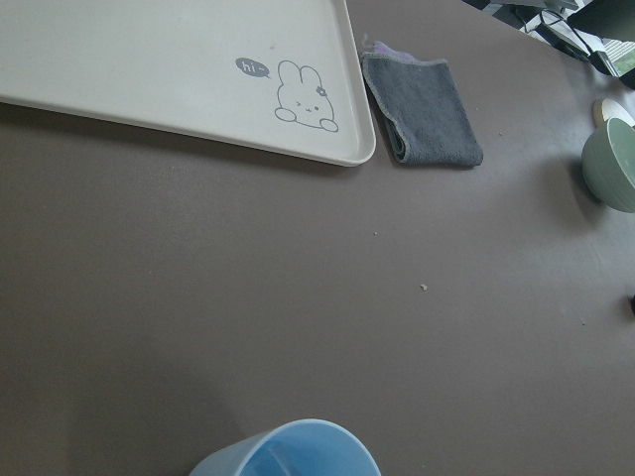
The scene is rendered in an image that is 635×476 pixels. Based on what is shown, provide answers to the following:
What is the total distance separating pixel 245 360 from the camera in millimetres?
270

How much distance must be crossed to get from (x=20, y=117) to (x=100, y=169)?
1.89 inches

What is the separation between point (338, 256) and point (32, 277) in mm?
191

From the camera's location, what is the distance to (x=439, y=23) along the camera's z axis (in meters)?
0.554

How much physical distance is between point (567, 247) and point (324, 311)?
0.350 m

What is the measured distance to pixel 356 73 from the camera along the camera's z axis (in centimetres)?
41.3

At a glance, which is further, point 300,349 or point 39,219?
point 300,349

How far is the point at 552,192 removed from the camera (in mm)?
551

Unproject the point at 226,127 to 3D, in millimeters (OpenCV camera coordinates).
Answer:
(-64, -79, 321)

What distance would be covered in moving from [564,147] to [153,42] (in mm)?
536

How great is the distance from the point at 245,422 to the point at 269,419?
0.049 ft

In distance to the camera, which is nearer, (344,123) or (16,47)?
(16,47)

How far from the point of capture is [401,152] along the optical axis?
16.08 inches

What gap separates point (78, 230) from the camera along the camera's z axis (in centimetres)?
24.6

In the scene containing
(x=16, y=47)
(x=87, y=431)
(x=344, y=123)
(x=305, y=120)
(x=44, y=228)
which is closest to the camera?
(x=87, y=431)

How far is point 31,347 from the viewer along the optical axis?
8.49 inches

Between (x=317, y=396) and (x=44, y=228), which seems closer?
(x=44, y=228)

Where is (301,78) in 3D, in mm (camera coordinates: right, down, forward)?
(-14, -134, 383)

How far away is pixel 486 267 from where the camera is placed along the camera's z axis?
1.406ft

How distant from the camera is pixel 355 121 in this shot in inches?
15.69

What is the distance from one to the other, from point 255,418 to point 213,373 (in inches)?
1.39

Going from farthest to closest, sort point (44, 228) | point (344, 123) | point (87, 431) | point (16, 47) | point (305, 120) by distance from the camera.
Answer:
point (344, 123)
point (305, 120)
point (16, 47)
point (44, 228)
point (87, 431)

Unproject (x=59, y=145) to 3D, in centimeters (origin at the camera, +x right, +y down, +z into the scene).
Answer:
(-14.4, -5.3, 25.7)
